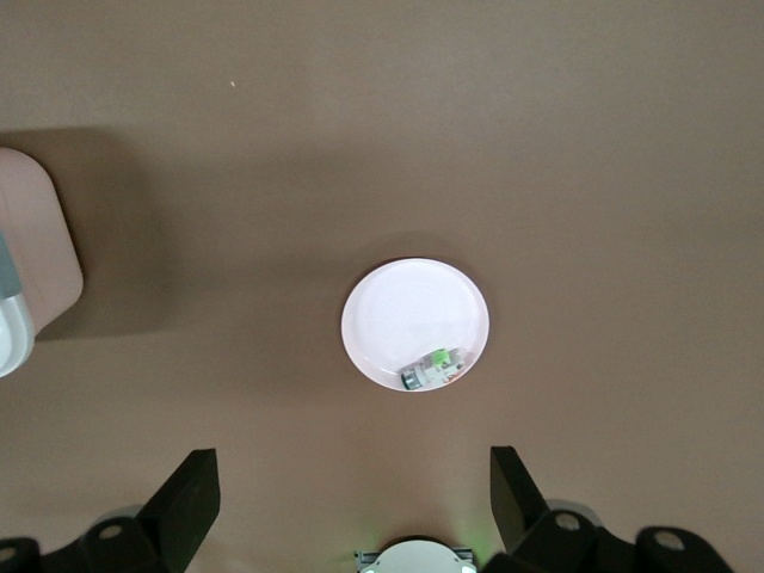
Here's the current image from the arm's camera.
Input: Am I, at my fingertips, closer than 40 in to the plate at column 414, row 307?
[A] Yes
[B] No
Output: A
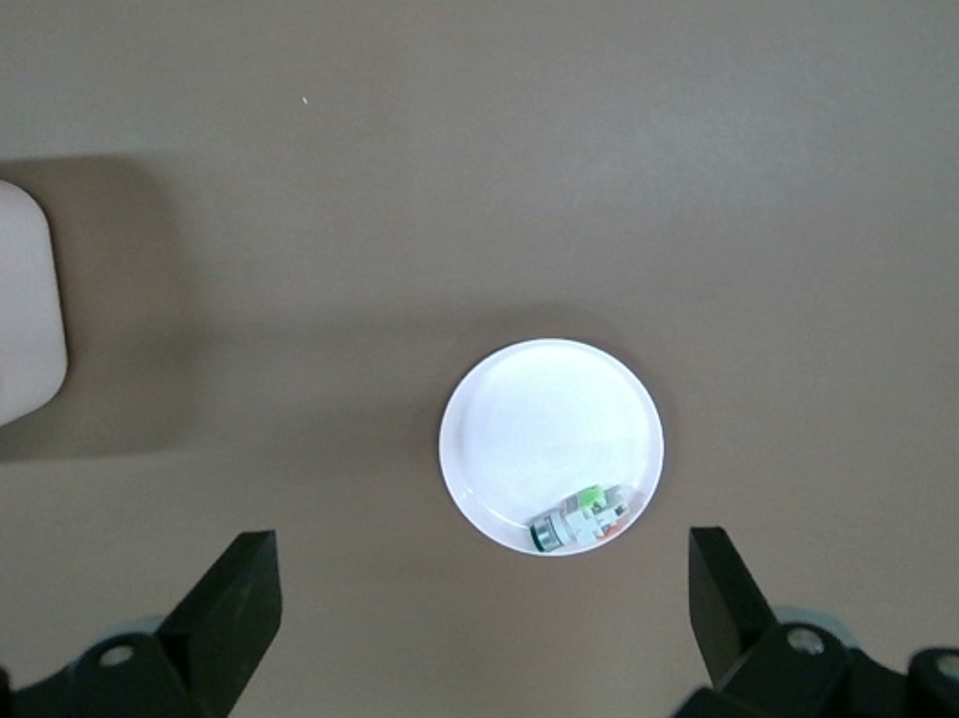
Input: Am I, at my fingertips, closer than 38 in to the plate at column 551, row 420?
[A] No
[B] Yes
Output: B
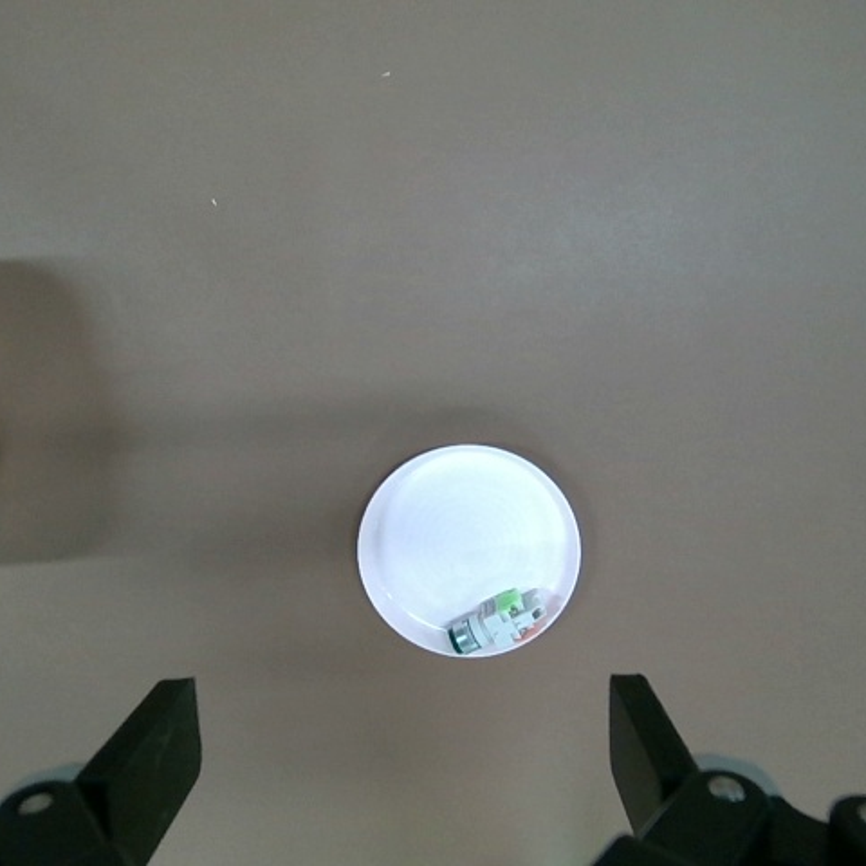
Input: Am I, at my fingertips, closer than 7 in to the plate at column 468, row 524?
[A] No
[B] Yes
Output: A
